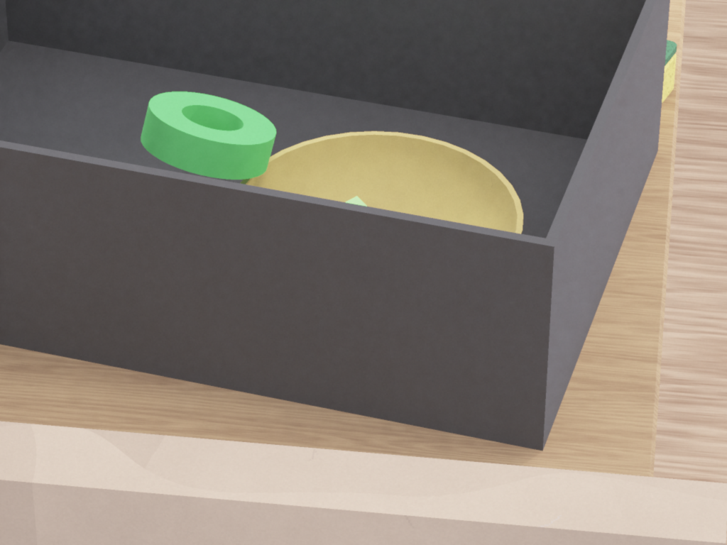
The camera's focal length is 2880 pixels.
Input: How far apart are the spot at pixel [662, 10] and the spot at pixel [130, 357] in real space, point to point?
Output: 1.1 feet
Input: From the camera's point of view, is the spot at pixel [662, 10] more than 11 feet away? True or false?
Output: False.
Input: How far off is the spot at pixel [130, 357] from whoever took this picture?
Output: Maybe 4.6 feet.
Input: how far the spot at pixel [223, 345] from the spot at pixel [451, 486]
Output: roughly 2.4 feet
